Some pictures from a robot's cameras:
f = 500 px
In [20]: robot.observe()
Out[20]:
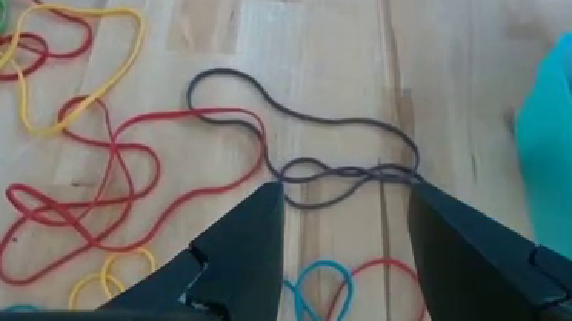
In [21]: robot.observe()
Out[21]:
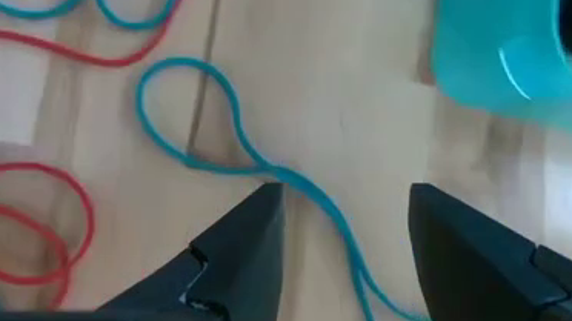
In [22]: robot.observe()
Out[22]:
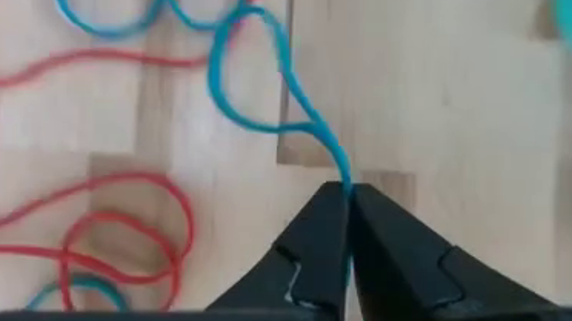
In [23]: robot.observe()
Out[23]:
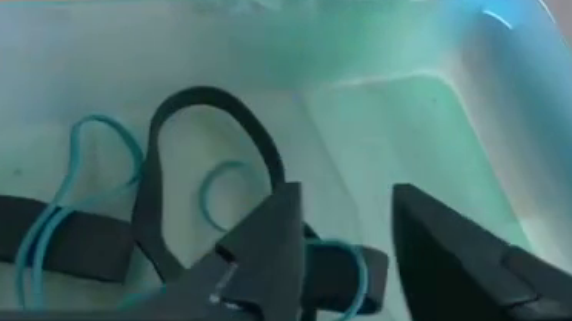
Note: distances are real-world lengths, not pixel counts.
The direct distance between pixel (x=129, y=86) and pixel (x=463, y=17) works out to 0.158 m.
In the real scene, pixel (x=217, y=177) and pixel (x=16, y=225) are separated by 0.076 m, point to point.
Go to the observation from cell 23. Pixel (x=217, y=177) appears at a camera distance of 0.215 m.
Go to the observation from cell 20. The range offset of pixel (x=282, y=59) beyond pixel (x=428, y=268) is 0.217 m.
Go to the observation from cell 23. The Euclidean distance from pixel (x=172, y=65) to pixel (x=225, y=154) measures 0.045 m.
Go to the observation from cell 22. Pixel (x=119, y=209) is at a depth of 0.156 m.
